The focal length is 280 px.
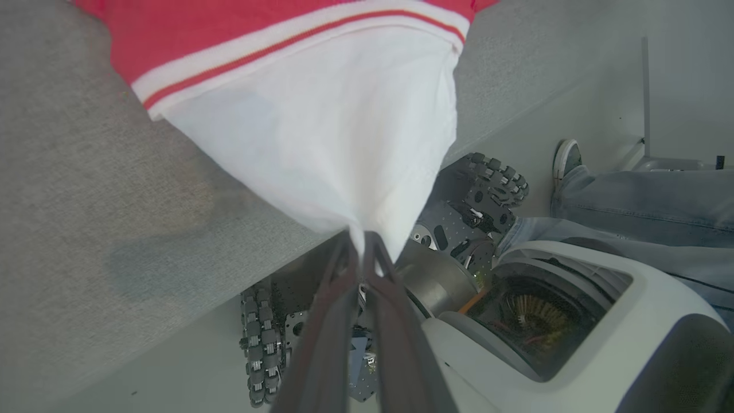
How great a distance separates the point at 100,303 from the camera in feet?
0.52

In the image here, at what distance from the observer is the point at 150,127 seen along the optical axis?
0.15m

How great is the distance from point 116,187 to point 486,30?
12.57 inches

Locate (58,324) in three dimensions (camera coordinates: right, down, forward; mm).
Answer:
(-176, 61, 150)

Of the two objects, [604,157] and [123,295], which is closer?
[123,295]

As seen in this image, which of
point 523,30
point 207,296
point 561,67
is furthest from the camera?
point 561,67

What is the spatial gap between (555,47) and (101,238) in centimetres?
47.6

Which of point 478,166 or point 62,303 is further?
point 478,166

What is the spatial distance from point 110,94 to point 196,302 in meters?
0.13

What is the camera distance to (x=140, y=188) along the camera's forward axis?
15.5 cm

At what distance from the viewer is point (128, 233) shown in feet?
0.52

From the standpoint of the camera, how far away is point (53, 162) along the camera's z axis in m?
0.13

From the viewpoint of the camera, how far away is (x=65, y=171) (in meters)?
0.14

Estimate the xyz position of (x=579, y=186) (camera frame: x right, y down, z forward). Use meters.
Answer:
(0.606, -0.094, 0.789)

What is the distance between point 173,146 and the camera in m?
0.16

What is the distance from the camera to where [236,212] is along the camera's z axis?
0.615 ft

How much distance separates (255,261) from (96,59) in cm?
14.1

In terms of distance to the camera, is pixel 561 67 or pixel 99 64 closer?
pixel 99 64

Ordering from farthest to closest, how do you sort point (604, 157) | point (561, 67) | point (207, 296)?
point (604, 157) > point (561, 67) > point (207, 296)

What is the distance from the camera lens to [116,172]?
0.15 m

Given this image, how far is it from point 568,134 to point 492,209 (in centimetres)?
45.4

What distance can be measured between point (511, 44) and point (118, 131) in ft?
1.13

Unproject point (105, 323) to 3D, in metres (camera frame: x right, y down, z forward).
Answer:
(-0.158, 0.063, 0.163)
